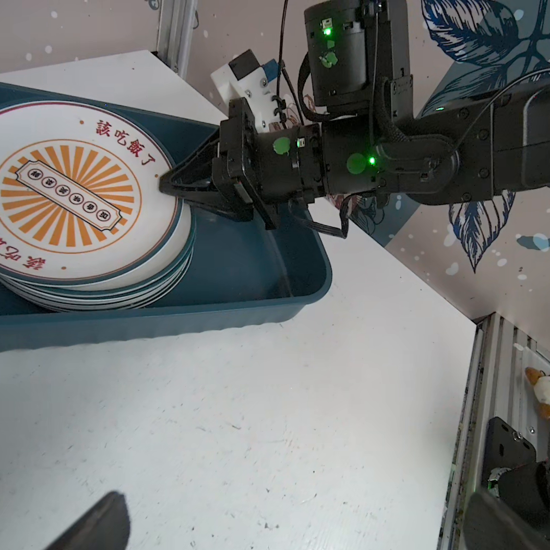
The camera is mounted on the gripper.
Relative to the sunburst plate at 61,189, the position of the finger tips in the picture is lower.
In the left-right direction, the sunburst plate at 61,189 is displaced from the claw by 20.4 centimetres to the left.
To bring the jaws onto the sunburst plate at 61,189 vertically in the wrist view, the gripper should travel 3.3 centimetres up.
